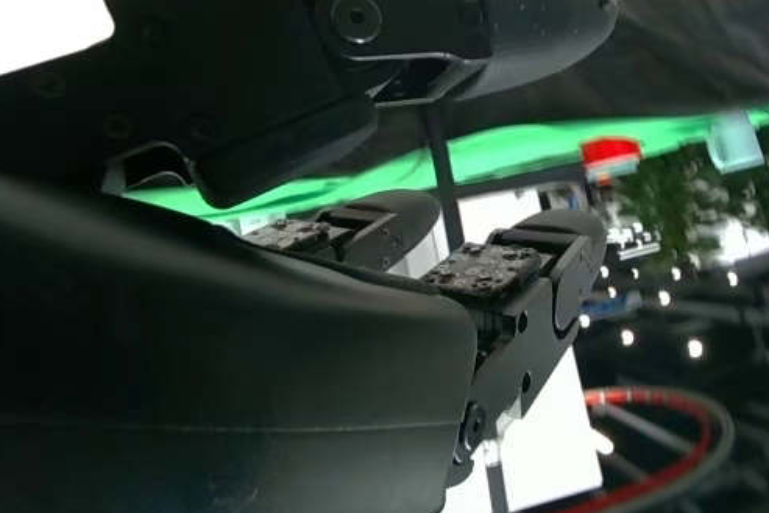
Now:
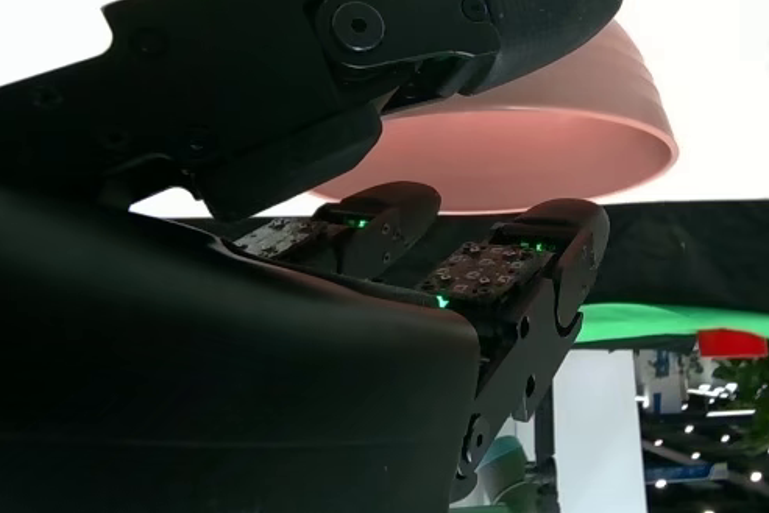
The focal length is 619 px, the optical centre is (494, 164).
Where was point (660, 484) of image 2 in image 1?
[585, 322]
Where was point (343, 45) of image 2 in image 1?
on the gripper
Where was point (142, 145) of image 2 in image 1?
on the gripper
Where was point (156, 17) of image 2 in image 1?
on the gripper
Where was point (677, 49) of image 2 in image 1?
out of view
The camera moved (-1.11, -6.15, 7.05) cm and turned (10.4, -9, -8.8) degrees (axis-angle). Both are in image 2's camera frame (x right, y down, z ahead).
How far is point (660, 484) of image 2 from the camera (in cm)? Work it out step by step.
Same point in image 1: (585, 322)
Lens distortion: small
Corrected for the turn = (585, 322) rotated by (-10.4, 9, 8.8) degrees = (660, 479)
Disparity in y = 479 − 484 = -5 px, too small to triangulate
Depth ≈ 491.9 cm
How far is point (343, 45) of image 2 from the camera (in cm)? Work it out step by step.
Same point in image 1: it moves with the camera, so can't triangulate
Depth ≈ 8.4 cm
